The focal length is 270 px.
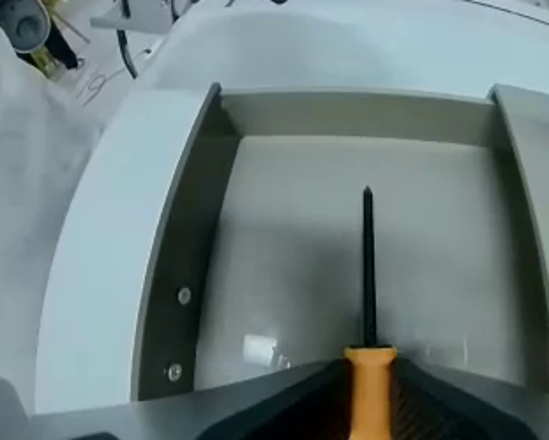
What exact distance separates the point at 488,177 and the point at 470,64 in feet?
0.396

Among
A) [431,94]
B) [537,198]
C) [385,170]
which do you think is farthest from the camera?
[385,170]

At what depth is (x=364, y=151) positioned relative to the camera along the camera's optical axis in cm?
14.0

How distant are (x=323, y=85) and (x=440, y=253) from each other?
13.8 centimetres

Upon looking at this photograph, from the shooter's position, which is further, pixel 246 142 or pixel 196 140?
pixel 246 142

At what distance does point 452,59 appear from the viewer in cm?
16.5

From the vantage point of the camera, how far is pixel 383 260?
115 mm

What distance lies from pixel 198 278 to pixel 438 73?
0.210 m

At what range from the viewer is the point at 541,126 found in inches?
2.95

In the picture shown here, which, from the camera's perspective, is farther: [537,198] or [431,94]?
[431,94]

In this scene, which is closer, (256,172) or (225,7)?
(256,172)

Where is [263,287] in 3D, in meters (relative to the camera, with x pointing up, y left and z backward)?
(-0.031, 0.006, -0.127)

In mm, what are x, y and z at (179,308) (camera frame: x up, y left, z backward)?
(-37, 42, -117)

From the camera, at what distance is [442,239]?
4.33 inches

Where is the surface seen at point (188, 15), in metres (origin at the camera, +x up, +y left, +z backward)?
(0.225, 0.112, -0.275)

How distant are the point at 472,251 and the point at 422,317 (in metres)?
0.042

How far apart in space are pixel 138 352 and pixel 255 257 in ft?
0.213

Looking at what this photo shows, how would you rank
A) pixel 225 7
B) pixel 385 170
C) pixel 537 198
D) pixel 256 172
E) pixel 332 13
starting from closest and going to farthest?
pixel 537 198 → pixel 385 170 → pixel 256 172 → pixel 332 13 → pixel 225 7

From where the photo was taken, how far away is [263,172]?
152 millimetres

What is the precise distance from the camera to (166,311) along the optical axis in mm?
110

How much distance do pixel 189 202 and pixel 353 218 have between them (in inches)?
3.04

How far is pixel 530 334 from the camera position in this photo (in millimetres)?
78

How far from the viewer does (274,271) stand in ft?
0.421
